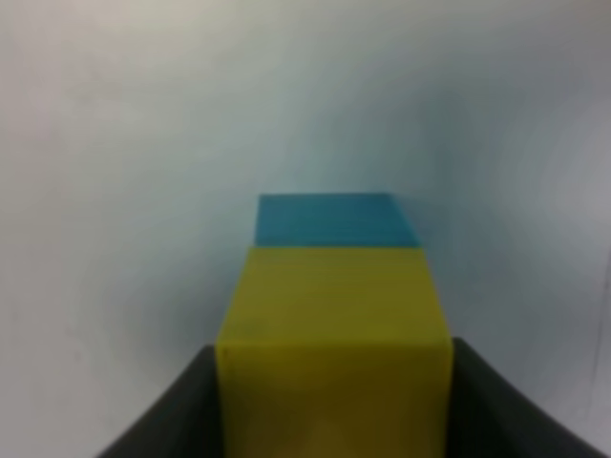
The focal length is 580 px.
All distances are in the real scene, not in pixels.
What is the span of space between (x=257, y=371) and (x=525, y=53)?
11.7 centimetres

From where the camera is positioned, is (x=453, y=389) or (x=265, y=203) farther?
(x=265, y=203)

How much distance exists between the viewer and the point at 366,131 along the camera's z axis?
0.557 feet

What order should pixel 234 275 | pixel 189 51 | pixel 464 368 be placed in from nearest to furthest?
pixel 464 368, pixel 189 51, pixel 234 275

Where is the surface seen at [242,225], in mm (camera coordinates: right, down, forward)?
(-20, -1, 178)

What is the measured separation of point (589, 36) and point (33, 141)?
159 millimetres

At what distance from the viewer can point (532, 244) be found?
0.18 meters

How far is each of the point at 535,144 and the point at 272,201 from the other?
0.08m

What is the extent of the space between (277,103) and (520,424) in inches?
4.12

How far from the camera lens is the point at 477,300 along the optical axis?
0.620 ft

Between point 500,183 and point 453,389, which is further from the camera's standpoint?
point 500,183

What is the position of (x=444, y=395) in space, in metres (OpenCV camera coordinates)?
(0.027, 0.033, 0.117)

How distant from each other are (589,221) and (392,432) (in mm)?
105

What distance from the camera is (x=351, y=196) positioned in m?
0.18

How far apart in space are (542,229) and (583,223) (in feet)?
0.04

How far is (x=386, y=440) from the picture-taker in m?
0.12

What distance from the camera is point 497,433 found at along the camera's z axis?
101mm

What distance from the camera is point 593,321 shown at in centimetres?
19.0

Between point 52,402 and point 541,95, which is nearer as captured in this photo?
point 541,95

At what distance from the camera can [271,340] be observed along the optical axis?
0.11 metres

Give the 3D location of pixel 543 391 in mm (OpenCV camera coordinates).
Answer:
(40, 27, 99)

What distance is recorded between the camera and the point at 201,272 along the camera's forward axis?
183 millimetres

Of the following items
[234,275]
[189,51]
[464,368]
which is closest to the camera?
[464,368]
